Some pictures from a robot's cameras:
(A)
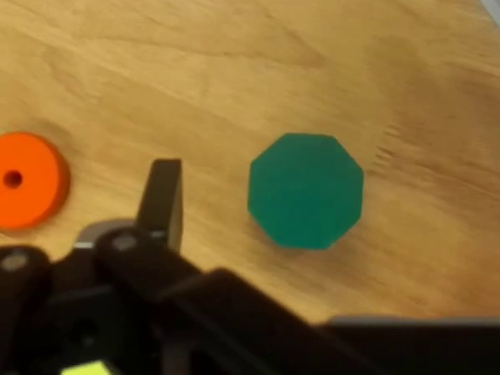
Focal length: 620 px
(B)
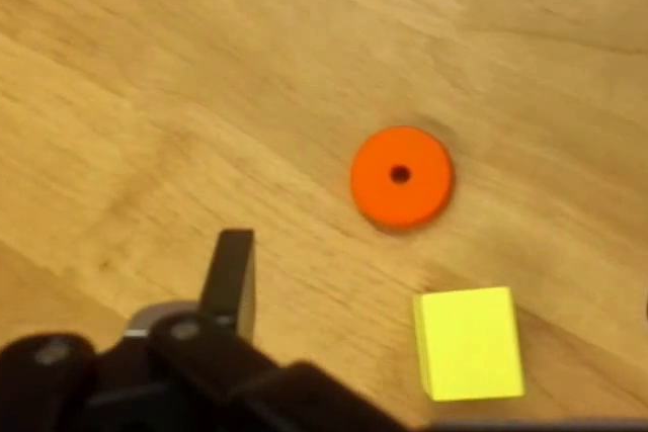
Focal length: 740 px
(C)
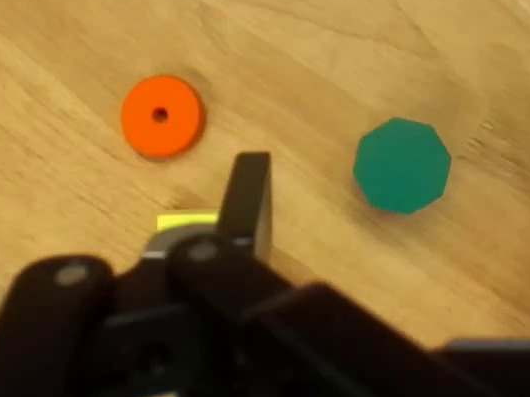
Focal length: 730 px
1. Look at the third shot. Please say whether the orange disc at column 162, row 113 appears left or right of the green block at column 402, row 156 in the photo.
left
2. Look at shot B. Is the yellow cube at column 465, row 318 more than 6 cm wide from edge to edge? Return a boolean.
false
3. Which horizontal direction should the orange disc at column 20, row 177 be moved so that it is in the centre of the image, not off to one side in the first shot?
right
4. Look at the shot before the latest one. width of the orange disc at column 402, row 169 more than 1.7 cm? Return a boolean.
true
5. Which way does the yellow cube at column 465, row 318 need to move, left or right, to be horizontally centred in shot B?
left
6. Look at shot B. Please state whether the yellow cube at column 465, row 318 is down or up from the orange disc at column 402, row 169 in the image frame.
down
